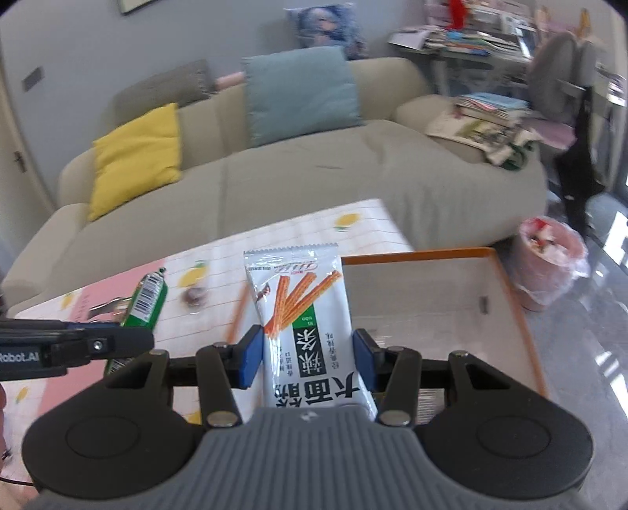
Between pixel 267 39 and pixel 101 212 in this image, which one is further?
pixel 267 39

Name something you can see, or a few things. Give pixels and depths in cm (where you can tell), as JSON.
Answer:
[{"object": "sausage", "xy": [147, 298]}, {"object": "pink-lined bin", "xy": [550, 263], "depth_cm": 59.3}, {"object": "beige sofa", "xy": [314, 176], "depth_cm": 76.1}]

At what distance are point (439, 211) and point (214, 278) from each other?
1.905 feet

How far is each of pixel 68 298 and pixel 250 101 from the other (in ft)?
3.146

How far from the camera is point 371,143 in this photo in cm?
85.1

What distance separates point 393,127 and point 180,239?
82.6 centimetres

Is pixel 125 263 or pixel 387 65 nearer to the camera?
pixel 125 263

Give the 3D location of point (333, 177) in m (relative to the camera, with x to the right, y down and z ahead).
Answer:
(0.062, -0.228, 0.741)

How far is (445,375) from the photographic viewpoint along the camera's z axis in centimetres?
8.1

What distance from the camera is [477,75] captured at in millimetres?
1034

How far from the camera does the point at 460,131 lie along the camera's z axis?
0.804 m

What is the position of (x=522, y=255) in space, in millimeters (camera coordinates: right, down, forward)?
(612, -30, 688)

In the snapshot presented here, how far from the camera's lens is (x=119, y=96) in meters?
1.046

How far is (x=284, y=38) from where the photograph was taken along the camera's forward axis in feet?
3.587

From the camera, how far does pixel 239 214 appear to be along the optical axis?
724 millimetres

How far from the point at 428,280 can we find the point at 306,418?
0.323 m

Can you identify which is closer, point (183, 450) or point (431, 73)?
point (183, 450)

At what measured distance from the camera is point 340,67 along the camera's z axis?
3.271 ft
